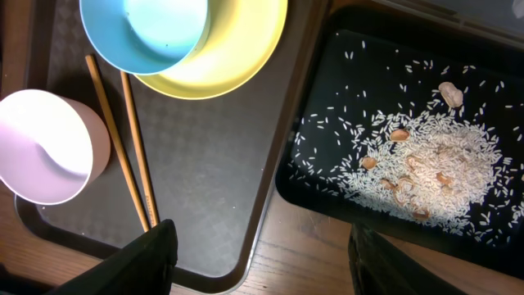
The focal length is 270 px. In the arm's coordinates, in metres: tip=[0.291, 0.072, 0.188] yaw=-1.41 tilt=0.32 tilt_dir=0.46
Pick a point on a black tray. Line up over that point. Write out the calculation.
Black tray: at (390, 29)
Where the gripper would land: (277, 159)
Gap right in the picture ≈ 0.109 m
Gap up in the picture ≈ 0.127 m
Picture right, in the arm's axes = (cos(yaw), sin(yaw)) = (cos(-1.41), sin(-1.41)) = (0.160, -0.987)
Picture up, in the arm's axes = (-sin(yaw), cos(yaw)) = (0.987, 0.160)
Move = gap right × picture right + gap up × picture up = 0.109 × (0.160, -0.987) + 0.127 × (0.987, 0.160) = (0.143, -0.087) m
Goal = tip + move = (0.291, 0.072) + (0.143, -0.087) = (0.434, -0.015) m
Length of the move = √(0.143² + (-0.087)²) = 0.167 m
Lined up before moving (within 0.02 m)? 0.167 ≥ 0.02, so no
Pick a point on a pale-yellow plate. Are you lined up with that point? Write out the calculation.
Pale-yellow plate: at (248, 20)
Where the gripper would land: (277, 159)
Gap right in the picture ≈ -0.030 m
Gap up in the picture ≈ 0.139 m
Picture right, in the arm's axes = (cos(yaw), sin(yaw)) = (cos(-1.41), sin(-1.41)) = (0.160, -0.987)
Picture up, in the arm's axes = (-sin(yaw), cos(yaw)) = (0.987, 0.160)
Move = gap right × picture right + gap up × picture up = -0.030 × (0.160, -0.987) + 0.139 × (0.987, 0.160) = (0.132, 0.052) m
Goal = tip + move = (0.291, 0.072) + (0.132, 0.052) = (0.423, 0.124) m
Length of the move = √(0.132² + 0.052²) = 0.142 m
Lined up (within 0.02 m)? 0.142 ≥ 0.02, so no
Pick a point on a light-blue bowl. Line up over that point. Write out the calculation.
Light-blue bowl: at (146, 33)
Where the gripper would land: (277, 159)
Gap right in the picture ≈ -0.140 m
Gap up in the picture ≈ 0.130 m
Picture right, in the arm's axes = (cos(yaw), sin(yaw)) = (cos(-1.41), sin(-1.41)) = (0.160, -0.987)
Picture up, in the arm's axes = (-sin(yaw), cos(yaw)) = (0.987, 0.160)
Move = gap right × picture right + gap up × picture up = -0.140 × (0.160, -0.987) + 0.130 × (0.987, 0.160) = (0.106, 0.159) m
Goal = tip + move = (0.291, 0.072) + (0.106, 0.159) = (0.397, 0.231) m
Length of the move = √(0.106² + 0.159²) = 0.191 m
Lined up before moving (within 0.02 m)? 0.191 ≥ 0.02, so no
